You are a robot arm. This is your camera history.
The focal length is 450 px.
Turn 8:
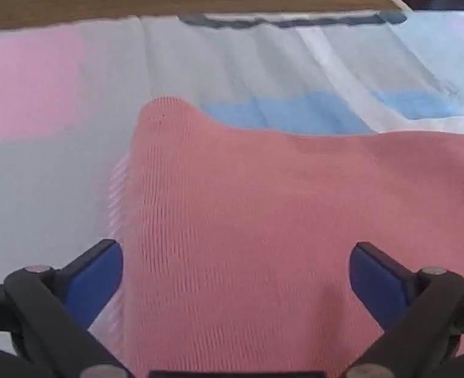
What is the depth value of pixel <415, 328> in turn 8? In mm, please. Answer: Approximately 76 mm.
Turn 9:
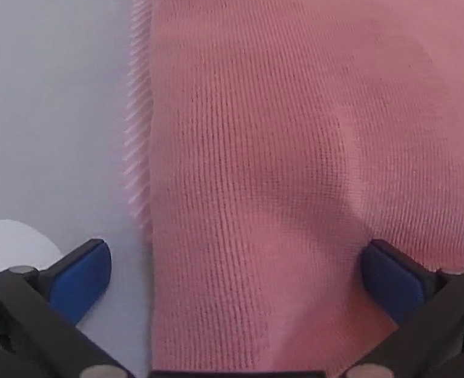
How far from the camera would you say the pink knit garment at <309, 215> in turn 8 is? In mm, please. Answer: Approximately 214 mm.
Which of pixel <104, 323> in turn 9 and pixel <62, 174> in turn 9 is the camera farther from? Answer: Pixel <62, 174> in turn 9.
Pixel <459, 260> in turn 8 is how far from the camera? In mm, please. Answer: Approximately 195 mm.
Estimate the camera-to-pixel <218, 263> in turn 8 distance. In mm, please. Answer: Approximately 190 mm.
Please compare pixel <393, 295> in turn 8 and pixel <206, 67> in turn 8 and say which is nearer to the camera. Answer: Pixel <393, 295> in turn 8.
